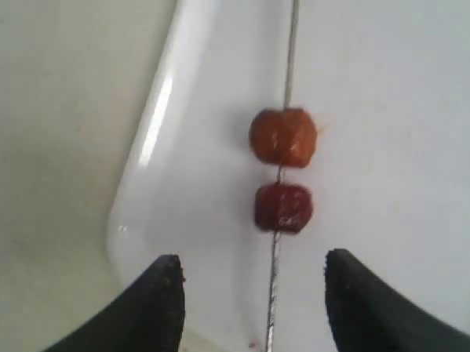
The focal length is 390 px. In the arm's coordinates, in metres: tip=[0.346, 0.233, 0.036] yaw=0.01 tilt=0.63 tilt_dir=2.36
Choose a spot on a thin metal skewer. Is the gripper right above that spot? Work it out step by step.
Thin metal skewer: pixel (289, 76)
Where the gripper would land: (303, 260)
Offset right in the picture ≈ -0.008 m
Offset up in the picture ≈ 0.082 m
Picture right, in the arm's axes = (cos(yaw), sin(yaw)) = (cos(0.01), sin(0.01)) = (1.000, 0.010)
Picture up, in the arm's axes = (-sin(yaw), cos(yaw)) = (-0.010, 1.000)
Move = offset right · picture right + offset up · picture up = -0.008 · (1.000, 0.010) + 0.082 · (-0.010, 1.000) = (-0.009, 0.082) m
New position = tip + move = (0.346, 0.233) + (-0.009, 0.082) = (0.337, 0.315) m
Distance to move = √((-0.009)² + 0.082²) = 0.082 m
Lined up (within 0.02 m)? 0.082 ≥ 0.02, so no
